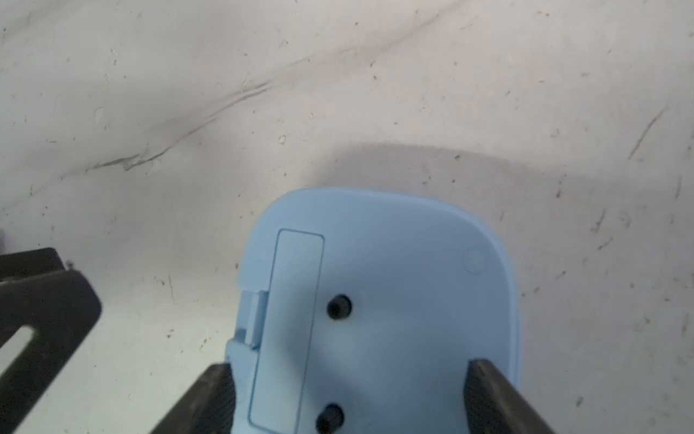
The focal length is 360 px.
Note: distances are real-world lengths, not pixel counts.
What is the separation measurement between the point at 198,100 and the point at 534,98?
159mm

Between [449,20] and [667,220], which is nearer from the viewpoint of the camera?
[667,220]

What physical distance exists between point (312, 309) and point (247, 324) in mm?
24

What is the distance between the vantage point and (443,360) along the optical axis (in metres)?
0.107

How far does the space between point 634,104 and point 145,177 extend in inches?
8.71

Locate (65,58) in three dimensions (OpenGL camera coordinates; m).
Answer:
(-0.178, 0.094, -0.220)

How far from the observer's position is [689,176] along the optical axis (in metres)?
0.122

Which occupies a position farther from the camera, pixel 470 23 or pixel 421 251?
pixel 470 23

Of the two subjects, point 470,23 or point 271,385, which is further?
point 470,23

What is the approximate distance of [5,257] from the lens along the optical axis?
0.483 feet

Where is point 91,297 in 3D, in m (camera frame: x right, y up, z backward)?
(-0.070, -0.020, -0.103)

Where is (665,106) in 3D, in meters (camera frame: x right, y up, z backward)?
(0.112, 0.037, -0.125)

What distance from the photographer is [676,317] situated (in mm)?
122

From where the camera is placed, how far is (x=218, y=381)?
0.302 ft

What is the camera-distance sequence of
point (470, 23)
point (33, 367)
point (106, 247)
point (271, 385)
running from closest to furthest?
point (33, 367) → point (271, 385) → point (470, 23) → point (106, 247)

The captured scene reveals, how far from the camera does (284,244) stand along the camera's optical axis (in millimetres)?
125

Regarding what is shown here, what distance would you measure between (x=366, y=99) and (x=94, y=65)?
17.4 centimetres

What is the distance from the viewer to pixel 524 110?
0.138m

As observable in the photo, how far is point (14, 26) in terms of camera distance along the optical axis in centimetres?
23.9

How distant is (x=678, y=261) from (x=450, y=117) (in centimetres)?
8.8

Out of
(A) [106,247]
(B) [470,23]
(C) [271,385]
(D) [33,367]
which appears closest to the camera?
(D) [33,367]

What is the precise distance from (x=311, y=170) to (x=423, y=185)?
5.0 cm

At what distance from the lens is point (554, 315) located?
133mm
